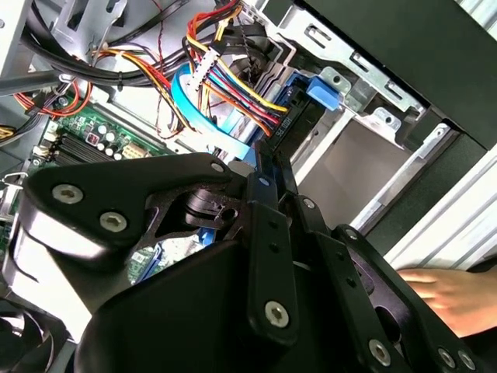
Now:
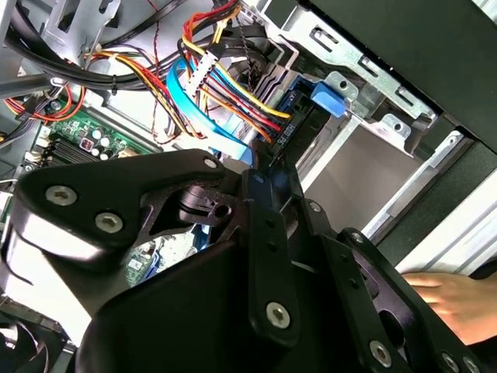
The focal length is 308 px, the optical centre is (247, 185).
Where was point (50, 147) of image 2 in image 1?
[58, 141]
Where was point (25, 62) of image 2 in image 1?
[35, 59]
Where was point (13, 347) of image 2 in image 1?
[20, 335]
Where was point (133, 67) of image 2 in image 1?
[138, 64]
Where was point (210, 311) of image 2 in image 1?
on the gripper
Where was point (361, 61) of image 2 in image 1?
[352, 57]
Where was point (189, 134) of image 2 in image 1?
[191, 129]
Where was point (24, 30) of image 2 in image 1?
[37, 28]
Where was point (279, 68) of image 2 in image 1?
[278, 66]
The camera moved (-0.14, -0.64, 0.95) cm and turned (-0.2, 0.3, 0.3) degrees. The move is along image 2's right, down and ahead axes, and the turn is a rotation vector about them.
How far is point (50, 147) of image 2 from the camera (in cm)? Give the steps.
Match in image 1: (58, 141)
Lens distortion: small
With the camera's turn undone = (58, 141) rotated by (0.2, -0.3, -0.3) degrees = (55, 141)
Shift in y = 141 - 147 = -6 px, too small to triangulate
Estimated depth ≈ 28.5 cm
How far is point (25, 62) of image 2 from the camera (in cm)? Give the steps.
Match in image 1: (35, 59)
Lens distortion: small
With the camera's turn undone = (35, 59) rotated by (0.2, -0.3, -0.3) degrees = (32, 58)
Shift in x = 32 - 25 = 7 px, too small to triangulate
Estimated depth ≈ 22.5 cm
